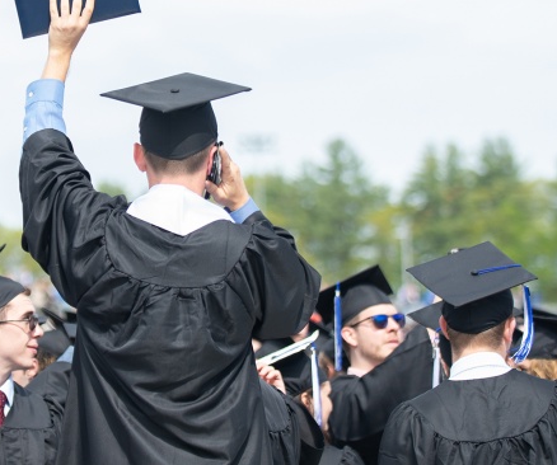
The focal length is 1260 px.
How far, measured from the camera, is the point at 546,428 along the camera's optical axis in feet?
15.6

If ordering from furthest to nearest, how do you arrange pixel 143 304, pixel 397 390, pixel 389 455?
pixel 397 390 → pixel 389 455 → pixel 143 304

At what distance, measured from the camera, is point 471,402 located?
190 inches

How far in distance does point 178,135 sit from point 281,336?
2.46 ft

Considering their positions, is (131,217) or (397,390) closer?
(131,217)

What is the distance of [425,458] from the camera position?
4.78 meters

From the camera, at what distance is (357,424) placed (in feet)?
20.8

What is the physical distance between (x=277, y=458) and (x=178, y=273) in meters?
0.94

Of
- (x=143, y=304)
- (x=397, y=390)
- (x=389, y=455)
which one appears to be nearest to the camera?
(x=143, y=304)

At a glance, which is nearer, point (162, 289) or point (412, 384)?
point (162, 289)

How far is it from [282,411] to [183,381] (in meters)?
1.23

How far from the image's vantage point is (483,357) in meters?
4.92

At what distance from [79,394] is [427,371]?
264 cm

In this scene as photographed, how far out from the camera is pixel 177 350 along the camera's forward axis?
13.0 ft

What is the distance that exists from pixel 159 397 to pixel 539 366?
2.54 m

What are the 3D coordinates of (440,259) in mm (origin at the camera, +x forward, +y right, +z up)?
(5437, 684, -114)

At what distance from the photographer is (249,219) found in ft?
14.1

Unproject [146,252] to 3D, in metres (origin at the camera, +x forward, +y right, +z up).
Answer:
(4.03, -0.42, -0.06)

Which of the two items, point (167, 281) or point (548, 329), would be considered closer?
point (167, 281)

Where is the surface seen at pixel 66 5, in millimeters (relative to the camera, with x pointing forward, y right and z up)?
(4230, -719, 771)

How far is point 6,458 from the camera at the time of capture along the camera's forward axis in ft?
18.6

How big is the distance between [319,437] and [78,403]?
1359 mm

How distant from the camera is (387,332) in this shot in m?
7.06
